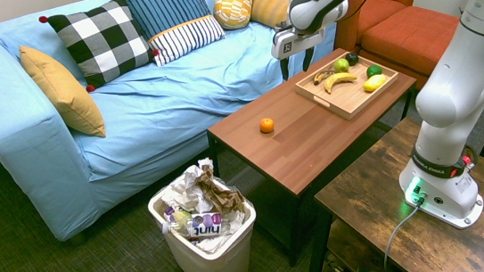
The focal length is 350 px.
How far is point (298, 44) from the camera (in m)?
1.082
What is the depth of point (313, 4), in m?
0.856
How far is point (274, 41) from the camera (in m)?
1.031
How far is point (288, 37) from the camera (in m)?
1.039
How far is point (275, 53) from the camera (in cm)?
104.7
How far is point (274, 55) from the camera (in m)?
1.054
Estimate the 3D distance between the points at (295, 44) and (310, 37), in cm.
6.3
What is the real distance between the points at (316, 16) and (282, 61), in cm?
27.1
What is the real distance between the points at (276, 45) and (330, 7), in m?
0.244
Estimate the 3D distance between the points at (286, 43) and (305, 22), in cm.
17.4
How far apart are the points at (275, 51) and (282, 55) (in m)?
0.027
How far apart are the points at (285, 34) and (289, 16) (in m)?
0.131
